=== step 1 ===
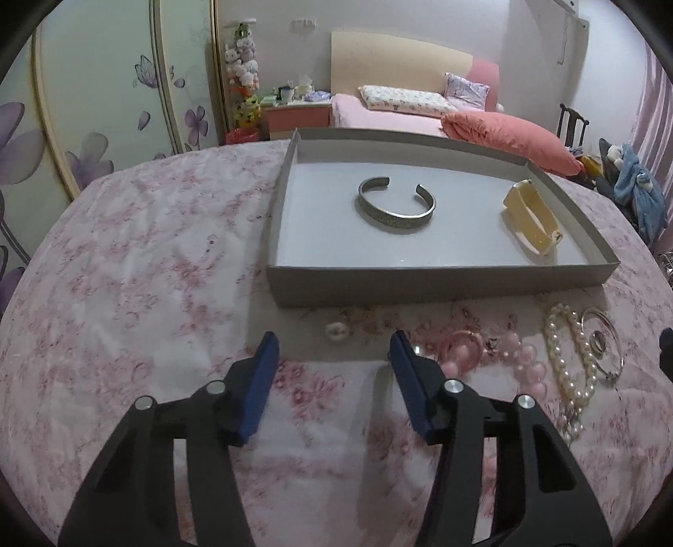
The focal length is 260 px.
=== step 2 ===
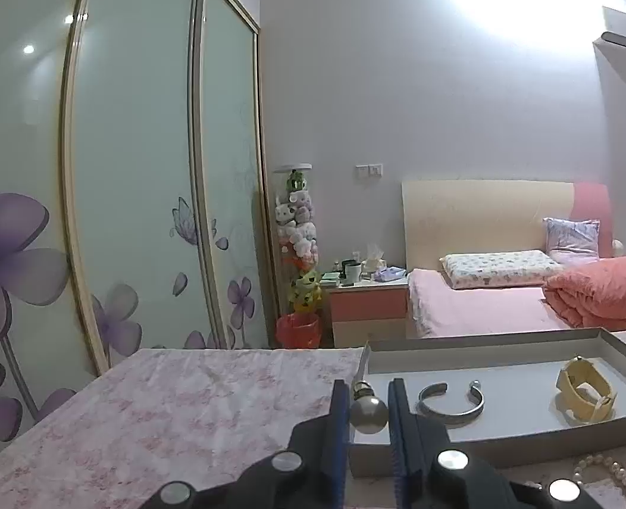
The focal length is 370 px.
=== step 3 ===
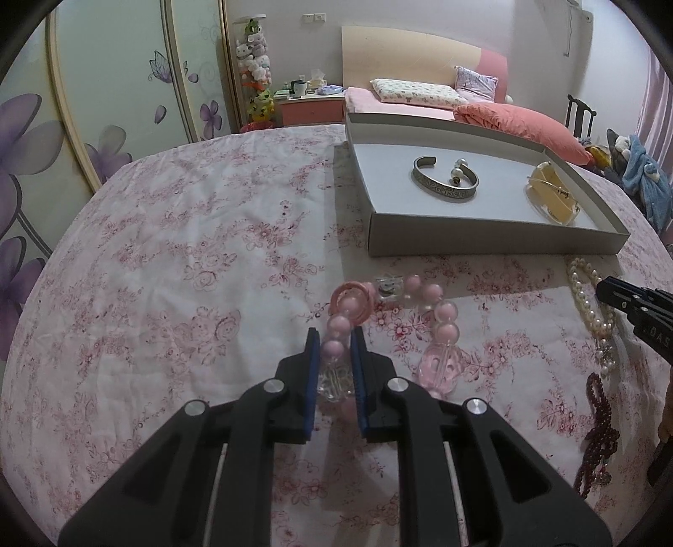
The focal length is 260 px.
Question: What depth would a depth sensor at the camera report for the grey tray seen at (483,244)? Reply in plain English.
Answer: It's roughly 157mm from the lens.

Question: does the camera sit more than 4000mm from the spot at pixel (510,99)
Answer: No

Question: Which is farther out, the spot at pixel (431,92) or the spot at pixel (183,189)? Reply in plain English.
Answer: It's the spot at pixel (431,92).

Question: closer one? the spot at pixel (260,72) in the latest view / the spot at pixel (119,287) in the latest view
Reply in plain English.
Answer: The spot at pixel (119,287) in the latest view is nearer.

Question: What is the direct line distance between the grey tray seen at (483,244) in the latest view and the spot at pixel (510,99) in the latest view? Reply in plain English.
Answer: roughly 2611mm

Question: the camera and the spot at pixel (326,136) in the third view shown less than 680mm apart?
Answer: Yes

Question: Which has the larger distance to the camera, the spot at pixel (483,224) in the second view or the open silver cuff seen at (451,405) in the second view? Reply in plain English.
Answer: I'd go with the spot at pixel (483,224) in the second view.

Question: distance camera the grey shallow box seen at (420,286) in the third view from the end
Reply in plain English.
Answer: The depth is 136mm.

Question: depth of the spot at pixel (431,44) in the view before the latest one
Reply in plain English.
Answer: Somewhere near 2109mm.

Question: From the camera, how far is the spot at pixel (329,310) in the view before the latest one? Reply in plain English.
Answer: 2228mm, roughly.

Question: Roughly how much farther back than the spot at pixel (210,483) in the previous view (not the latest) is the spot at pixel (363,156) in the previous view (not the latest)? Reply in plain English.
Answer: Around 2045mm deeper.

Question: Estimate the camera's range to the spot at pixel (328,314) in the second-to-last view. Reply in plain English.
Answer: Maybe 2230mm.

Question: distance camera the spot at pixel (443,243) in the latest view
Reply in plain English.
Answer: It's roughly 156mm from the lens.

